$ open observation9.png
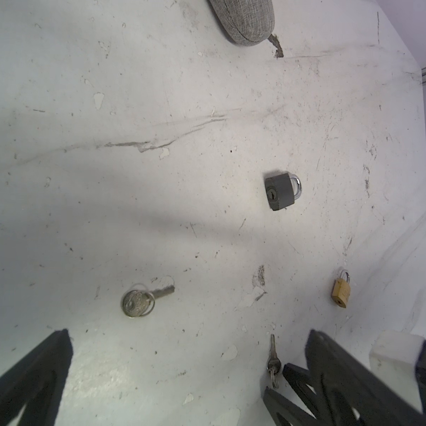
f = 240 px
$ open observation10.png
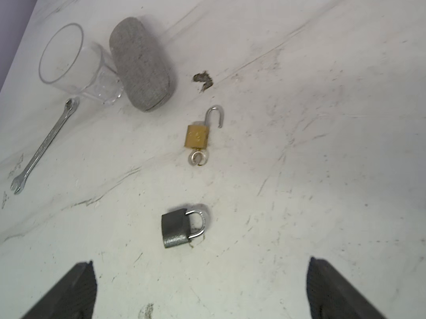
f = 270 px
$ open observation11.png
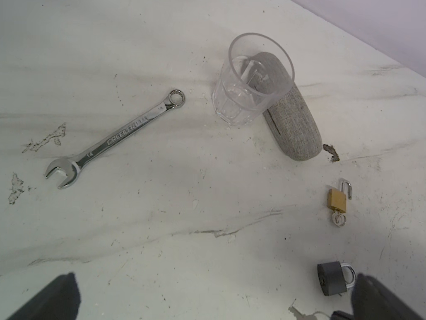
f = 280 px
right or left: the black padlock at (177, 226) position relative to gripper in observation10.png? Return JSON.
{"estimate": "left"}
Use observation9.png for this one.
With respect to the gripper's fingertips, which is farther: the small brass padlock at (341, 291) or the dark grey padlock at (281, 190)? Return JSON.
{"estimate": "small brass padlock"}
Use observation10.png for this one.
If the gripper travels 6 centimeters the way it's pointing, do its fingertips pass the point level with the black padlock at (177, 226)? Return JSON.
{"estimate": false}
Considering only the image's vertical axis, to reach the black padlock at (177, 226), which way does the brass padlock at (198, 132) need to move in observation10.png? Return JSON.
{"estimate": "down"}
